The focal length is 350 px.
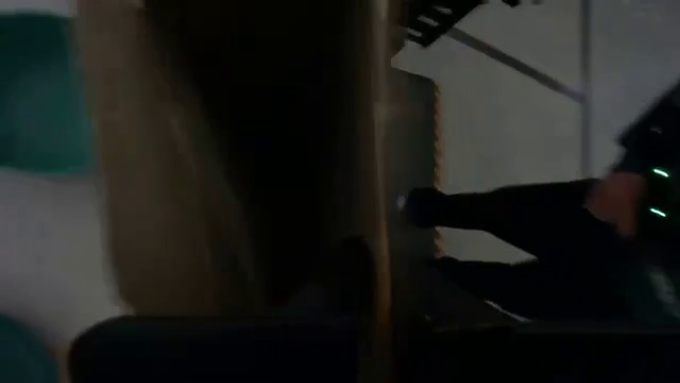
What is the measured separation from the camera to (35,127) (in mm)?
339

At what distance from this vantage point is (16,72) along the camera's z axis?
0.333 m

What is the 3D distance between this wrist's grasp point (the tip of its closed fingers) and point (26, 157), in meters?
0.398

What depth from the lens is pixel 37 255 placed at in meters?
0.335

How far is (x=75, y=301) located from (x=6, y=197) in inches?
4.73

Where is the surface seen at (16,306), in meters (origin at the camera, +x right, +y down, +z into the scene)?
(-0.310, 0.107, 0.324)

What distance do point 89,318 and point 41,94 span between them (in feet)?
0.760

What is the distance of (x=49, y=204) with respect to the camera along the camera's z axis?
13.52 inches

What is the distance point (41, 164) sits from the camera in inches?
13.41

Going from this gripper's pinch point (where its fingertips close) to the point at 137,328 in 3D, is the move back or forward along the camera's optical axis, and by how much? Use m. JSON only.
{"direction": "back", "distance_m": 0.075}

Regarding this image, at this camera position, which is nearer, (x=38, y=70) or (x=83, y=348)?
(x=83, y=348)

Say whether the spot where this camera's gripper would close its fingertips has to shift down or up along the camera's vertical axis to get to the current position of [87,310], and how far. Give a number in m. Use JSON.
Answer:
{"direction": "down", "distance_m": 0.099}

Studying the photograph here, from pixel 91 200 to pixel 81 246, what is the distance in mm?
48

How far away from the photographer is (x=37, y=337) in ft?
1.075

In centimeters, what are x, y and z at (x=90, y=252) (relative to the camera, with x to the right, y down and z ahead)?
(-26.1, 6.0, 35.3)

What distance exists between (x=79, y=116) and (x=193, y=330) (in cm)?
42.3

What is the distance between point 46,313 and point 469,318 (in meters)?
0.425

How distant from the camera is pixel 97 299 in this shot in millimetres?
351

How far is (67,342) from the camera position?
33.7 cm

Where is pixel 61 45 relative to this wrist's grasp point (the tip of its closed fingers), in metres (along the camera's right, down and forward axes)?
(-0.297, -0.171, 0.238)

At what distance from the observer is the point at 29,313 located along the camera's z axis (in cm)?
32.7

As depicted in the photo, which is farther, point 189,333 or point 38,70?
point 38,70

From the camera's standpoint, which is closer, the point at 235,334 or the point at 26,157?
the point at 235,334

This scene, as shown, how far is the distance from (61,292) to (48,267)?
1.07 inches

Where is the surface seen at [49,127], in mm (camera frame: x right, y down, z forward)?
(-296, -68, 344)
